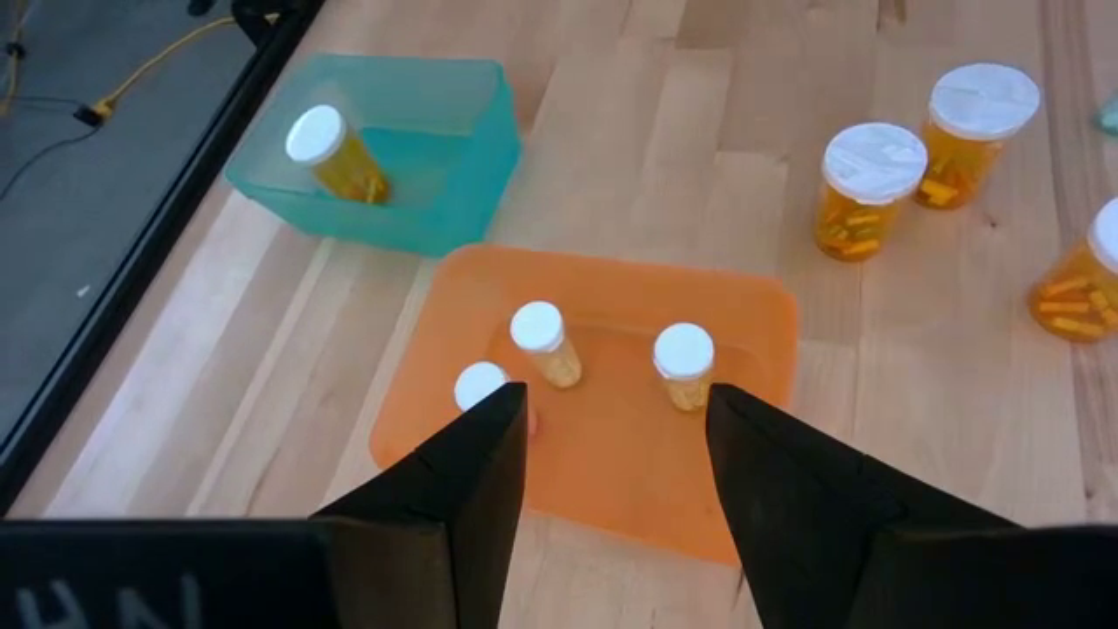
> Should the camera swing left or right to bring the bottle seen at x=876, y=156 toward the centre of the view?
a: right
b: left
a
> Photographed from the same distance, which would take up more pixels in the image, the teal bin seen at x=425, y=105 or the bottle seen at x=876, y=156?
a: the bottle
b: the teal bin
b
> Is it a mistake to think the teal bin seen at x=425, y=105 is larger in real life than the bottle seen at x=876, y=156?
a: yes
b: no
b
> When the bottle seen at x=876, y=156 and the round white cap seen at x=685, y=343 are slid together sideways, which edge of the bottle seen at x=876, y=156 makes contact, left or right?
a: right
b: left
b
